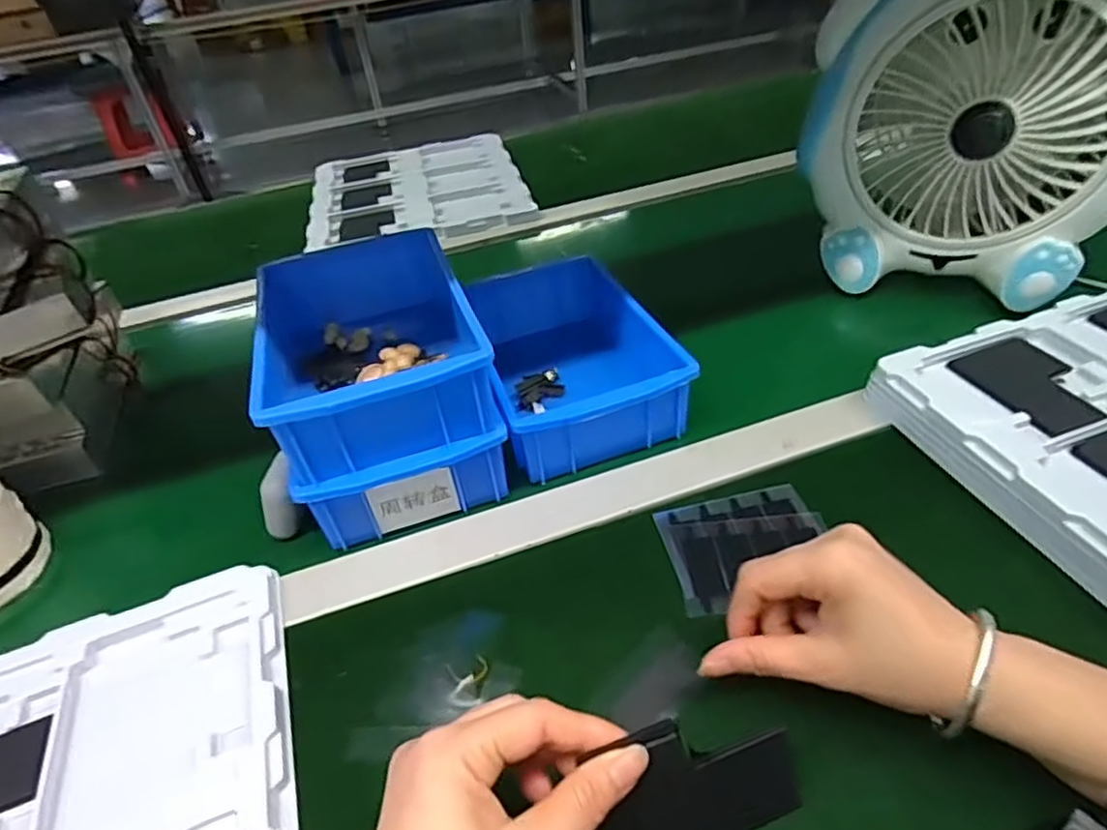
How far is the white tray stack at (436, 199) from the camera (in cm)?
88.7
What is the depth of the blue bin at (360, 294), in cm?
43.7
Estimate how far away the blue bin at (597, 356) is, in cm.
51.0
